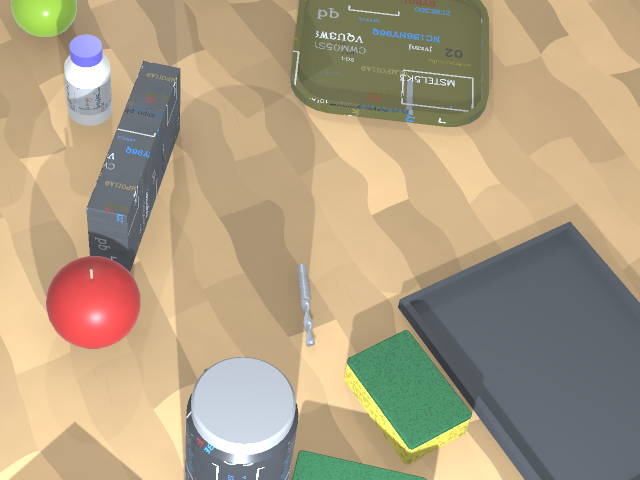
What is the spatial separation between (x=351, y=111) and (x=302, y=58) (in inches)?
3.46

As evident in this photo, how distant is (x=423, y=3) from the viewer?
145.9 centimetres

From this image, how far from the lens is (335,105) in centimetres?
134.6

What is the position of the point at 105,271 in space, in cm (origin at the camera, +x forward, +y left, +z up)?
(112.8, 17.8, -2.6)

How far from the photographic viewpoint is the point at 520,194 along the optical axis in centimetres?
131.3

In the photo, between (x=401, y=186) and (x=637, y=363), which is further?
(x=401, y=186)

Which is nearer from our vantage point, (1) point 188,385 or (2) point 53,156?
(1) point 188,385

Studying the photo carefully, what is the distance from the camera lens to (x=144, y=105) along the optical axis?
48.16 inches

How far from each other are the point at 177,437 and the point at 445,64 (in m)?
0.512

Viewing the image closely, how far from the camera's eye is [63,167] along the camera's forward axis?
1.282 meters

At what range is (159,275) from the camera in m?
1.217

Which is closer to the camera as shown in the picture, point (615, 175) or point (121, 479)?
point (121, 479)

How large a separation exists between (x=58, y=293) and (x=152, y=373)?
107mm

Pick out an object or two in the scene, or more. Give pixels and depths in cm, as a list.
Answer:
- sponge (407, 396): 112.7 cm
- jar (241, 423): 97.6 cm

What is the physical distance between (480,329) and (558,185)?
19.7cm

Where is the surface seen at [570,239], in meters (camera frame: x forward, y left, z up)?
(1.281, -0.236, 0.000)

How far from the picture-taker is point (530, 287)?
1.243 metres

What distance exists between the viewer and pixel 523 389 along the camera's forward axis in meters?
1.176
